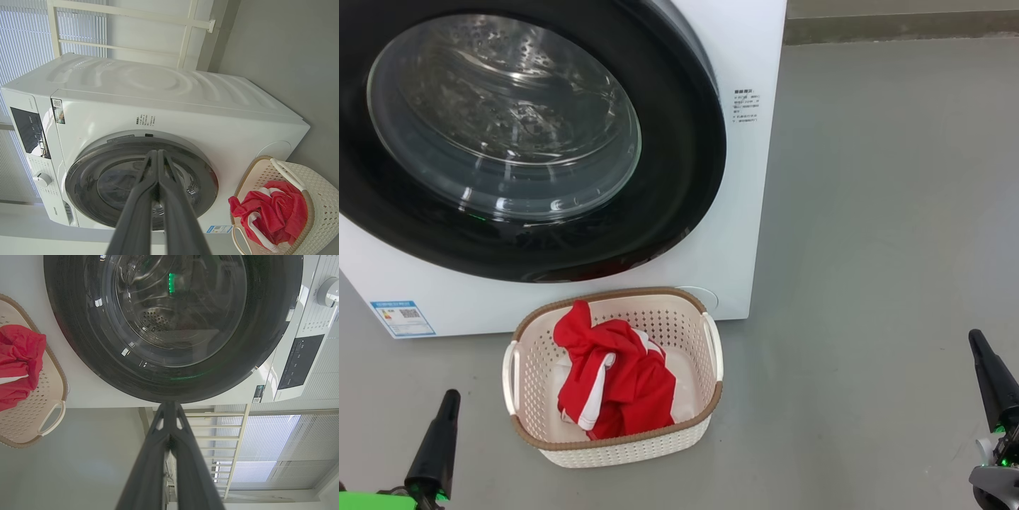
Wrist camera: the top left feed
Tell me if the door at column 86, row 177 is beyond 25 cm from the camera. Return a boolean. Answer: True
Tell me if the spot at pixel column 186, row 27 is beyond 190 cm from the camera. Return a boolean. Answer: False
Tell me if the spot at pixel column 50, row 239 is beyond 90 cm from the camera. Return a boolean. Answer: True
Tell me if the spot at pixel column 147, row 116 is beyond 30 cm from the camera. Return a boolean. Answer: True
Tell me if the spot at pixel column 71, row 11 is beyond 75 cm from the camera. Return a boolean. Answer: True
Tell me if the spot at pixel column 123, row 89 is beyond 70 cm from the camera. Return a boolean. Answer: False
